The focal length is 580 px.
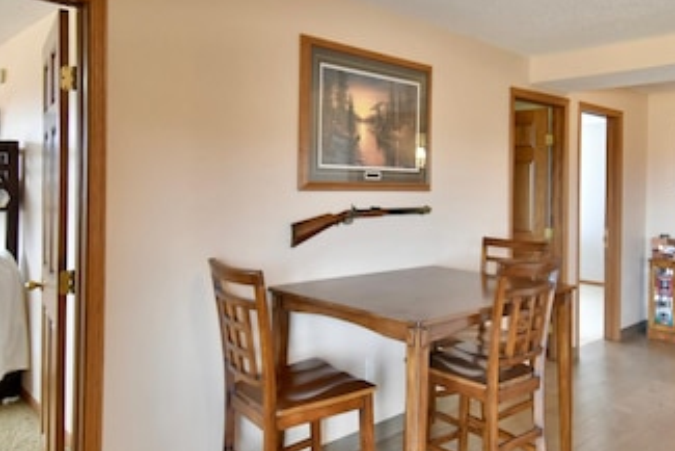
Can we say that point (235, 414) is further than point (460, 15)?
No

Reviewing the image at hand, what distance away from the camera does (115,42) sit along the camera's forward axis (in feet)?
6.80

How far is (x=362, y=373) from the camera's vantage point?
10.0 feet

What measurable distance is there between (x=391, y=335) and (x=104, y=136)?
4.08 ft

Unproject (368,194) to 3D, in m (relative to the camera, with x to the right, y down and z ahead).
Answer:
(0.17, -0.17, 3.00)

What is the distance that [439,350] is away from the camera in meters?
2.65

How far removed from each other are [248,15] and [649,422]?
307 centimetres

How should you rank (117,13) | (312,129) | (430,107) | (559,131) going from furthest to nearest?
(559,131) > (430,107) > (312,129) > (117,13)

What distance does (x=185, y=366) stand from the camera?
92.8 inches

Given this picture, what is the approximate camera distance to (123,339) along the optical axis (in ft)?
7.15

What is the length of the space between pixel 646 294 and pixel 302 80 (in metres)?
4.17

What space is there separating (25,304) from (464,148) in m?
2.82

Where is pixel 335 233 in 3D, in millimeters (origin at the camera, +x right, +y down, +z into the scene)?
(-8, 32, 2856)

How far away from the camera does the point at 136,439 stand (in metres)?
2.24

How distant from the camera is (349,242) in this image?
9.59 ft

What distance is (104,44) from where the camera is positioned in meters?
2.04

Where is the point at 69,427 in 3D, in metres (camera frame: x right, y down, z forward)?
(-0.99, 0.74, 2.21)

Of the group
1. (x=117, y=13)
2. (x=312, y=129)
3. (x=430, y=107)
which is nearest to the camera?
(x=117, y=13)

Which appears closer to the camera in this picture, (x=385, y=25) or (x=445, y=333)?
(x=445, y=333)

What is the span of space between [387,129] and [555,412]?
1.93 meters

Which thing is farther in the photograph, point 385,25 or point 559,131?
point 559,131

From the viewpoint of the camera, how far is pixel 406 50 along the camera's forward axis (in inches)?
122

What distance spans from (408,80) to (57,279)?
1983 mm
